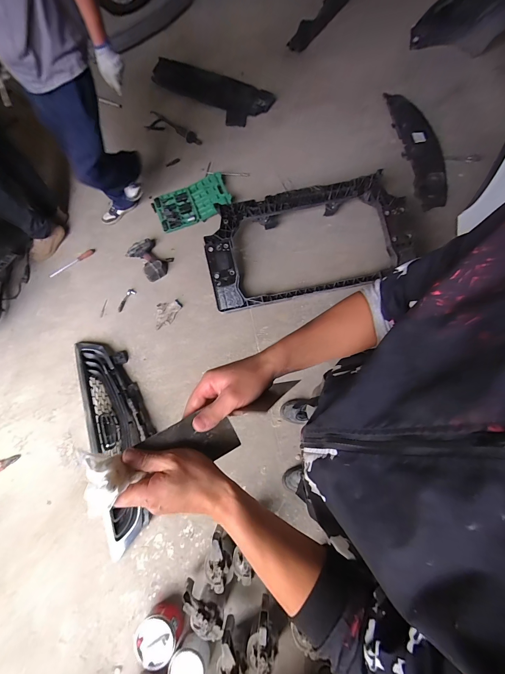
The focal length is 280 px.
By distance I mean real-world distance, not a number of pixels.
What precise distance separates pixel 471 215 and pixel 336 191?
0.654 metres

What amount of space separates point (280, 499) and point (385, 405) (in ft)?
3.826

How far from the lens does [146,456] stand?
319mm

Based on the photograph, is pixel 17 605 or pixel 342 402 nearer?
pixel 342 402

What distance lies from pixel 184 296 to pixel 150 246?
402mm

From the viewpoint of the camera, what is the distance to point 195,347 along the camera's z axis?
1.497 meters

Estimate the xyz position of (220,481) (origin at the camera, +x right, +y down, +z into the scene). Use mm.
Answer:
(-36, 164, 321)

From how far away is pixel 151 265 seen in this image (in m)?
1.618

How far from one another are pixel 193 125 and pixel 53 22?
1.125 m

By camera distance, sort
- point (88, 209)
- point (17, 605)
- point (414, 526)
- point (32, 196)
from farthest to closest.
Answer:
1. point (88, 209)
2. point (32, 196)
3. point (17, 605)
4. point (414, 526)

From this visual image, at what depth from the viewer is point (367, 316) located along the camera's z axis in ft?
1.319

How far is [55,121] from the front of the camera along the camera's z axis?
1159 millimetres

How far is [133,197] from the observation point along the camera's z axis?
1724 mm

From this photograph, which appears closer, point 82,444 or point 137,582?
point 137,582

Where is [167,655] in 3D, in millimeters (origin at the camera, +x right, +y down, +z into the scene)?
(-308, 1151, 1024)

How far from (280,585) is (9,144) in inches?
87.27

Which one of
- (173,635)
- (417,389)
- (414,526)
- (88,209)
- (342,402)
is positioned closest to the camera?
(414,526)

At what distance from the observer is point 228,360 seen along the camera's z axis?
152.1cm

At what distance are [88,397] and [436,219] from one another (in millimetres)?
2070

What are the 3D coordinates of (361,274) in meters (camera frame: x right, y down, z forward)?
(0.599, -0.346, 1.559)

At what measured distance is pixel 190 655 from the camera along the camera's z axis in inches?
40.96

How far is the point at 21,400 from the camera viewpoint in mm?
1481
